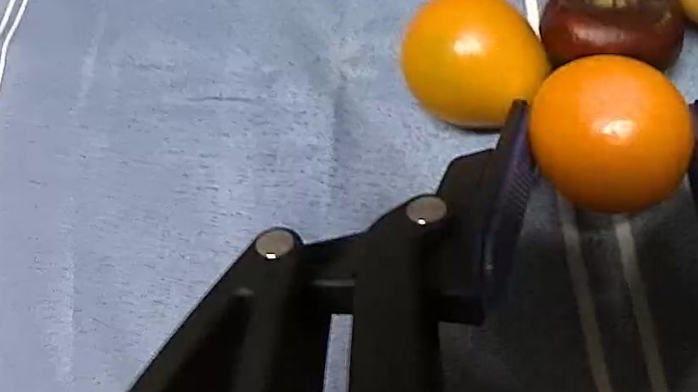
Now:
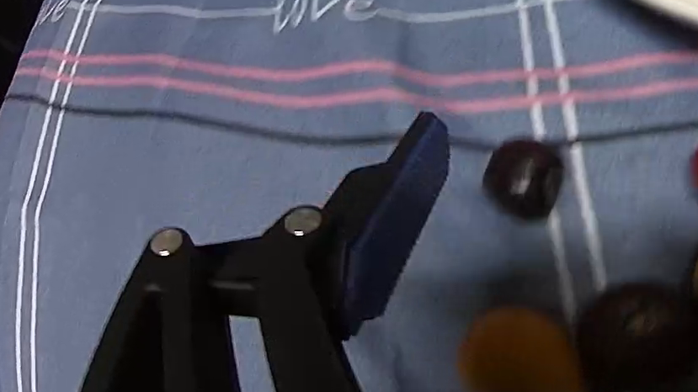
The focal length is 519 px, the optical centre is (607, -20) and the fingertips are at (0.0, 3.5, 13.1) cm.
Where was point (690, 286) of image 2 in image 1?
out of view
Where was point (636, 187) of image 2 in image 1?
out of view
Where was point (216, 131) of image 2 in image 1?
out of view
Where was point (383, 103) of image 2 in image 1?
out of view
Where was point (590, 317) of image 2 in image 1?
[552, 4]
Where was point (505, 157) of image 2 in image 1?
out of view
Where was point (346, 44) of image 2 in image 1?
out of view
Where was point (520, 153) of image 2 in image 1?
out of view
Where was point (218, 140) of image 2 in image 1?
out of view
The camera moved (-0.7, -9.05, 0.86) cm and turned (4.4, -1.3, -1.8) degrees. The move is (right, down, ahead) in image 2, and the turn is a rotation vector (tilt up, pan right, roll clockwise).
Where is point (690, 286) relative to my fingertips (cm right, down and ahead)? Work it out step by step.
In image 1: out of view, so can't triangulate
Depth by eye ≈ 16.3 cm
Right of the camera ≈ 3.0 cm
Down from the camera ≈ 11.1 cm
Offset = (right, down, depth) - fingertips = (3.0, 11.1, 16.3) - (0.0, 3.5, 13.1) = (3.0, 7.6, 3.2) cm
Would the fingertips close on that exact spot? no
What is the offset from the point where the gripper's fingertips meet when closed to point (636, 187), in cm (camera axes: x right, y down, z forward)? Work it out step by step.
In image 1: out of view, so can't triangulate
Depth by eye ≈ 19.0 cm
Right of the camera ≈ 1.2 cm
Down from the camera ≈ 8.0 cm
Offset = (right, down, depth) - fingertips = (1.2, 8.0, 19.0) - (0.0, 3.5, 13.1) = (1.2, 4.5, 5.9) cm
Would the fingertips close on that exact spot? no
